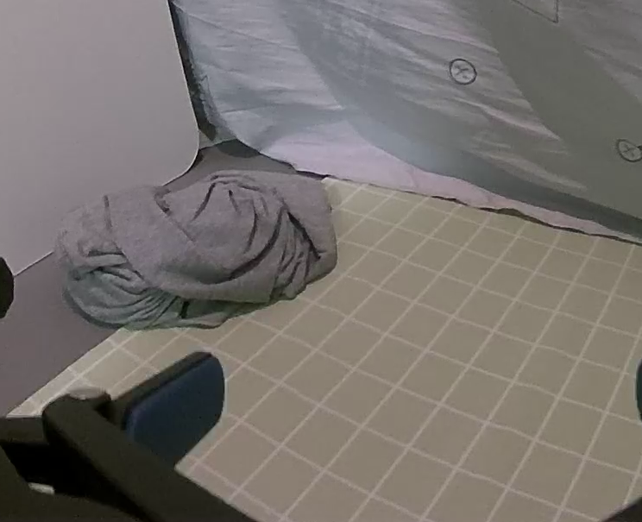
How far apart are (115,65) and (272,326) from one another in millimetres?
371

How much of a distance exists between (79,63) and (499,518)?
604 millimetres

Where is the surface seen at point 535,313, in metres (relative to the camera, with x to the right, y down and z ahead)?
(0.176, 0.045, 0.512)

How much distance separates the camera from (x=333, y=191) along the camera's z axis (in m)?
0.71

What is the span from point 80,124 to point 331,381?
41.6cm

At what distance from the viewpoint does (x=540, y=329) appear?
1.626 feet

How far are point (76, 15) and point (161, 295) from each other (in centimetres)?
33.6

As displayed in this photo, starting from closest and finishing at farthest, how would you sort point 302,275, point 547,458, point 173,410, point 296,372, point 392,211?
point 173,410 < point 547,458 < point 296,372 < point 302,275 < point 392,211

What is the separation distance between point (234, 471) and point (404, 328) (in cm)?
18.5

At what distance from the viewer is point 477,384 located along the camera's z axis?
1.500ft

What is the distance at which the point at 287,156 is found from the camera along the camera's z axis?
78.4 centimetres

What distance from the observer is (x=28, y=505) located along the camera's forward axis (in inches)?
2.52

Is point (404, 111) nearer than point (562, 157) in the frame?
No

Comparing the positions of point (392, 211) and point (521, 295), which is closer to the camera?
point (521, 295)

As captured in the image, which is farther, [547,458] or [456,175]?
[456,175]

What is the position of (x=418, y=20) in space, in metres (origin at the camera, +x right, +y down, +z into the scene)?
(0.094, -0.242, 0.611)

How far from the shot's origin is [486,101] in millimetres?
609

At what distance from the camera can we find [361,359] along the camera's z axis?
495 mm

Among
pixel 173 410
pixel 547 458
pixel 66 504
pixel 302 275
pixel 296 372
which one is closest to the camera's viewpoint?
pixel 66 504

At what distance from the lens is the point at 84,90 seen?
2.199 feet

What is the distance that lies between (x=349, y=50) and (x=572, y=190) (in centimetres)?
28.6

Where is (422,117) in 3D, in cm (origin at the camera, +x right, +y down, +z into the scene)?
(10.7, -15.3, 67.0)

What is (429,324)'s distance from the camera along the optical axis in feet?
1.70
